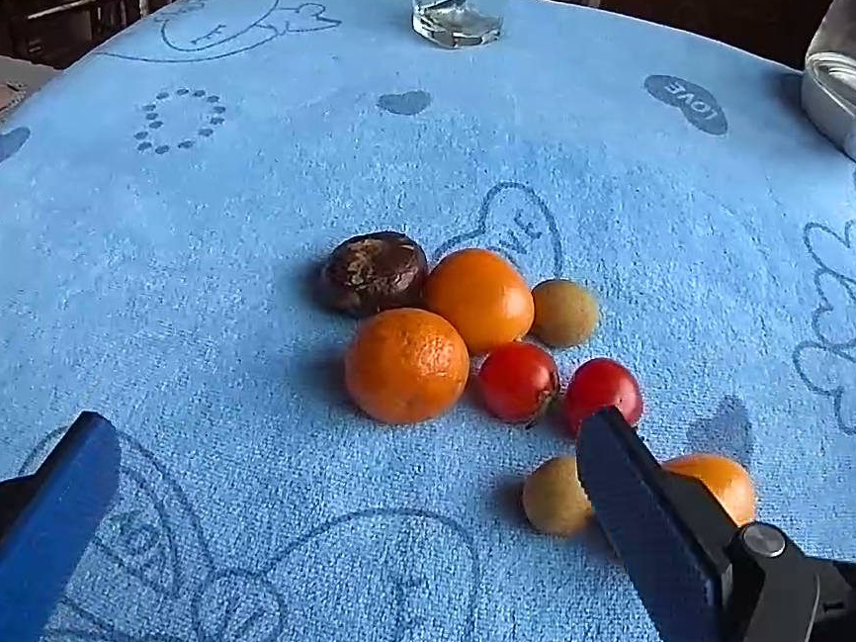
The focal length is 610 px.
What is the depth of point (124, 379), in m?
0.205
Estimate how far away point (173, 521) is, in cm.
16.7
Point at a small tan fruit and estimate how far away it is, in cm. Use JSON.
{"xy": [554, 497], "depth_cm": 16.0}
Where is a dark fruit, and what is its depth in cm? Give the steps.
Position in the image: (373, 273)
Edge pixels: (321, 285), (426, 261)
Apparent size = sqrt((426 - 321)**2 + (285 - 261)**2) = 108 px
Actual size ~ 4.0 cm
Depth = focal length * actual size / apparent size = 610 * 4.0 / 108 = 22.6 cm
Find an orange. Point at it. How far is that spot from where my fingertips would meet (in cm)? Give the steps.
Where the fingertips would meet: at (346, 403), depth ~ 13.1 cm
Orange: at (405, 362), depth ~ 18.2 cm
Forward = object depth - fingertip depth = 18.2 - 13.1 = 5.1 cm
Right of the fingertips ~ 1.8 cm
Down from the fingertips ~ 0.1 cm
Straight-line distance = sqrt(forward**2 + right**2 + down**2) = sqrt(5.1**2 + 1.8**2 + 0.1**2) = 5.4 cm
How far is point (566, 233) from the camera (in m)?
0.272
